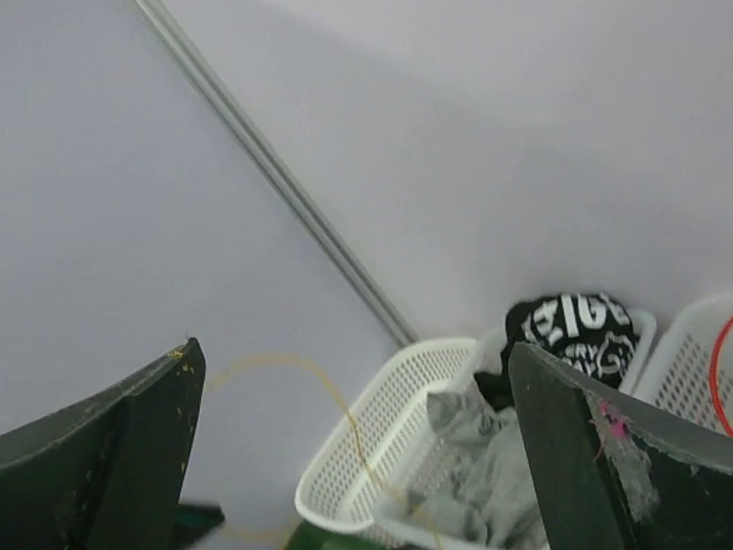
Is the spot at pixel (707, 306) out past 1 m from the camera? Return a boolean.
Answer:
False
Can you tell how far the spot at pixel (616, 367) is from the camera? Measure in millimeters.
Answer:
About 589 mm.
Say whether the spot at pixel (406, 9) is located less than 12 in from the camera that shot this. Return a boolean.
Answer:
False
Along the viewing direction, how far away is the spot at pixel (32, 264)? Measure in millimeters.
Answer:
About 688 mm.
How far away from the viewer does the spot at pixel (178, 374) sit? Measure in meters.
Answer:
About 0.13 m.
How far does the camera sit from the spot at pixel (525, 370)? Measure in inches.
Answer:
About 5 in.
